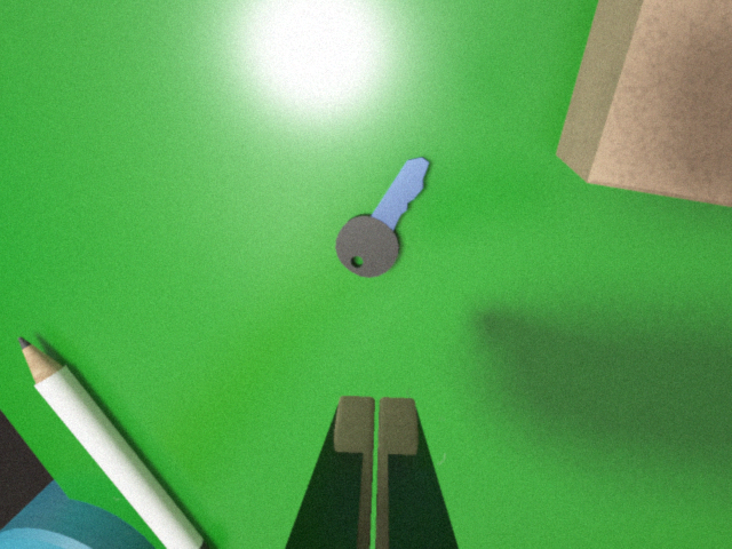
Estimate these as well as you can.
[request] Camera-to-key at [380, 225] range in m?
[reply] 0.149 m.
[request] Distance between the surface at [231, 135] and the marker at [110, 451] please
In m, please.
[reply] 0.137 m.
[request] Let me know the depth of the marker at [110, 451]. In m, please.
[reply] 0.198 m.
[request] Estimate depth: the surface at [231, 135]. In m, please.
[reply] 0.152 m.
